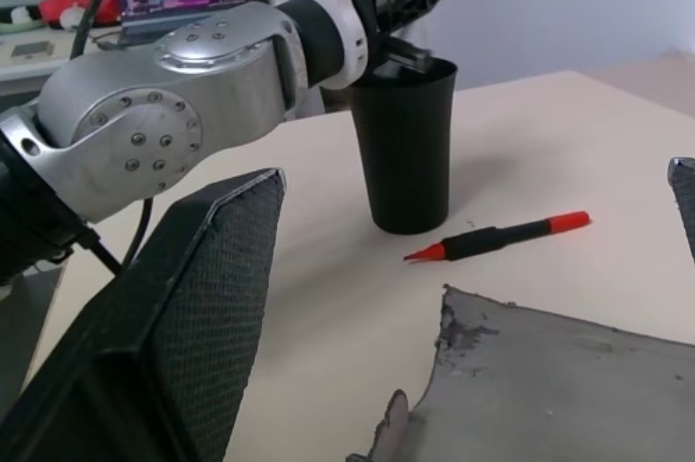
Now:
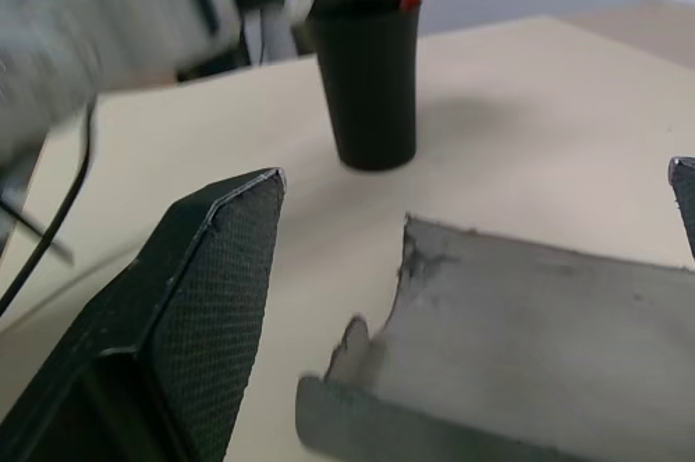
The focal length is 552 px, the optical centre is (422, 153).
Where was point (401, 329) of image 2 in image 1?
[440, 402]
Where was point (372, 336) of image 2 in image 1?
[412, 408]
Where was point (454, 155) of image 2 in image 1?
[486, 218]
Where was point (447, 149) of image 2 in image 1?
[479, 212]
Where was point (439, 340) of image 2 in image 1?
[478, 415]
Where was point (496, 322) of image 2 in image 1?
[535, 397]
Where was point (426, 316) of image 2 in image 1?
[465, 389]
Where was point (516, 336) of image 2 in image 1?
[555, 413]
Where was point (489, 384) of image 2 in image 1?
out of view
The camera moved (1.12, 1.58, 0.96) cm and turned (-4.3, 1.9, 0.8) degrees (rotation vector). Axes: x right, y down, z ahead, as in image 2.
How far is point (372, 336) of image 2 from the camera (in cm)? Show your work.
Same point in image 1: (412, 408)
Lens distortion: small
With the camera's turn undone = (412, 408) rotated by (4.3, -1.9, -0.8) degrees = (397, 360)
Disparity in x = 397 - 372 = 25 px
Pixels from centre = 397 - 422 = -25 px
Depth = (focal length · move right - pixels from centre · move ahead) / disparity = (552 · 1.12 - (-25) · 0.96) / 25 = (618.24 - (-24)) / 25 = 642.24 / 25 = 25.7 cm
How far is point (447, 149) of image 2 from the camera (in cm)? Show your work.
Same point in image 1: (479, 212)
Lens distortion: small
With the camera's turn undone = (479, 212) rotated by (4.3, -1.9, -0.8) degrees = (461, 170)
Disparity in y = 170 - 149 = 21 px
Pixels from centre = 170 - 153 = 17 px
Depth = (focal length · move down - pixels from centre · move ahead) / disparity = (552 · 1.58 - 17 · 0.96) / 21 = (872.16 - 16.32) / 21 = 855.84 / 21 = 40.8 cm
